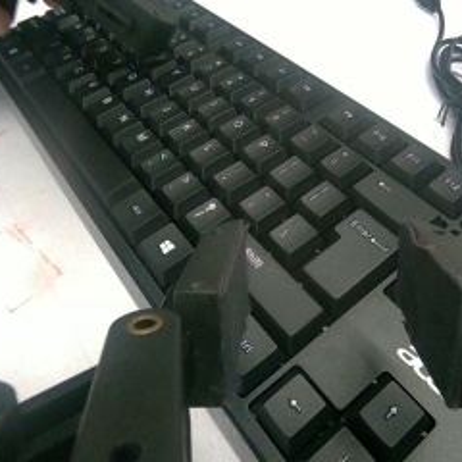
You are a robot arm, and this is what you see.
Question: Going from the Enter key at x=353, y=264 to the black keyboard at x=197, y=139, what are the camera-frame left/right, up/down and forward/back distances?
Answer: left by 62 millimetres, up by 52 millimetres, forward by 44 millimetres

Question: Is the Enter key at x=353, y=264 less than 50 millimetres wide from edge to edge? Write 1 for yes and 0 for no.
Answer: 1

